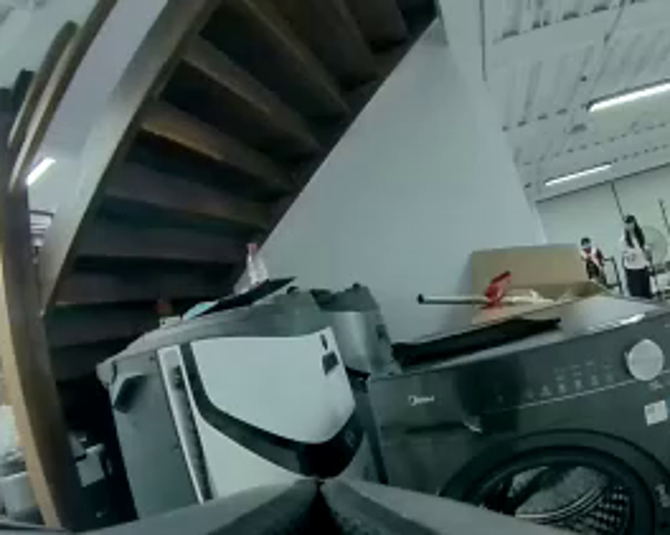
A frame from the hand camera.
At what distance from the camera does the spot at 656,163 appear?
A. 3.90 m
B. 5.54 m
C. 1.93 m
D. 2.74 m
B.

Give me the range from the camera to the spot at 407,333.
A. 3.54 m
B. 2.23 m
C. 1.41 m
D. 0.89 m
B.

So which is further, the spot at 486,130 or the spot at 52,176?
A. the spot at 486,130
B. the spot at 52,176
A.

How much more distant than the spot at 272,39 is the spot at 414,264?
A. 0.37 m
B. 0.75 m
B.

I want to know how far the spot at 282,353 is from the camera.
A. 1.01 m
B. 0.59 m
A.

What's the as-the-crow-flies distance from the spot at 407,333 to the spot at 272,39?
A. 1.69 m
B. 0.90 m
A.

